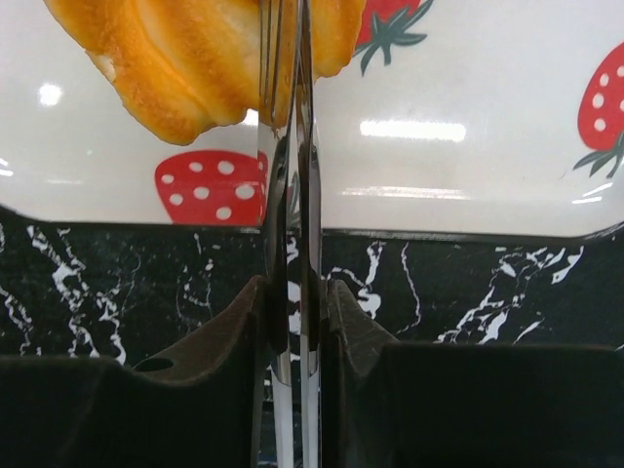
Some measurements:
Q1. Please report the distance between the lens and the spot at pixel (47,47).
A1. ~7.3 inches.

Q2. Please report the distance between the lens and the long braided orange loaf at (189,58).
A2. ~4.4 inches.

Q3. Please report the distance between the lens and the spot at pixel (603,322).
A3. ~10.6 inches.

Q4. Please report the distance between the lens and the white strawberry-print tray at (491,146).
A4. ~8.1 inches.

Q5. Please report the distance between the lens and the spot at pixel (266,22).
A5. ~4.2 inches.

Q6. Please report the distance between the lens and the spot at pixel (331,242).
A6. ~9.4 inches.

